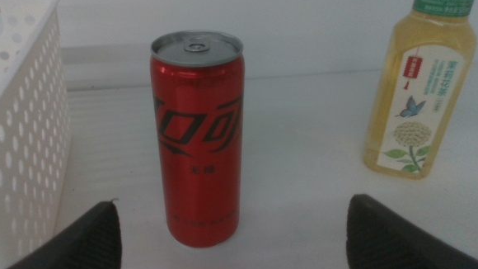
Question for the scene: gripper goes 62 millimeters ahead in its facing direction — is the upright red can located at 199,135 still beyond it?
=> Yes
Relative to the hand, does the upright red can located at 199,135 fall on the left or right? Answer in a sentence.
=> In this image, the upright red can located at 199,135 sits on the gripper's left.
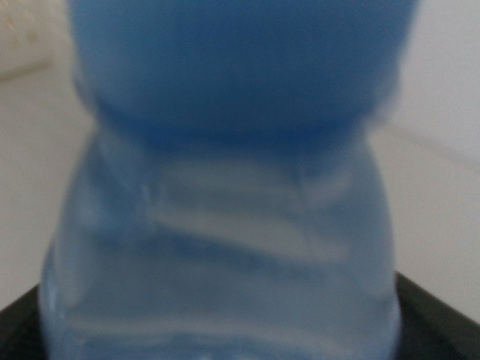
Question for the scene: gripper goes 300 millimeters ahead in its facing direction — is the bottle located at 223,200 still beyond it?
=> No
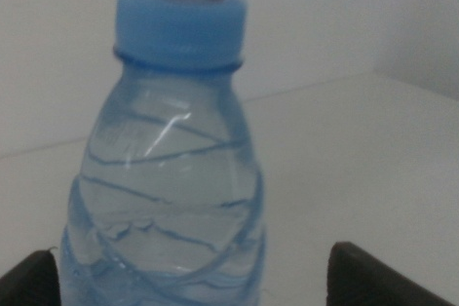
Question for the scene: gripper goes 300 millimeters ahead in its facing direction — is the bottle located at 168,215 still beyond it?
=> No
